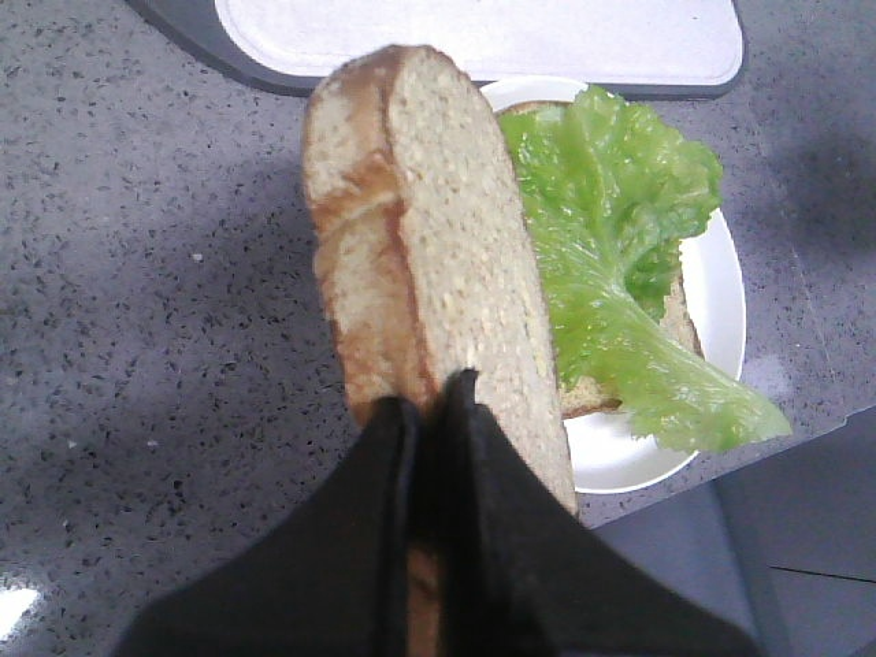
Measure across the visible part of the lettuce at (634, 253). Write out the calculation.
True size: about 15.4 cm
Edges: (590, 87), (687, 449)
Apparent size = sqrt((687 - 590)^2 + (449 - 87)^2) = 375 px
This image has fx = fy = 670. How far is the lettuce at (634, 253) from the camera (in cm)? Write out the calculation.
Distance = focal length * true size / apparent size = 670 * 15.4 / 375 = 27.5 cm
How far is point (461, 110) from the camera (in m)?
0.152
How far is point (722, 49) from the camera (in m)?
0.390
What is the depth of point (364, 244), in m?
0.122
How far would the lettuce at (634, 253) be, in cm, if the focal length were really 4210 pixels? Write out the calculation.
Distance = focal length * true size / apparent size = 4210 * 15.4 / 375 = 172.9 cm
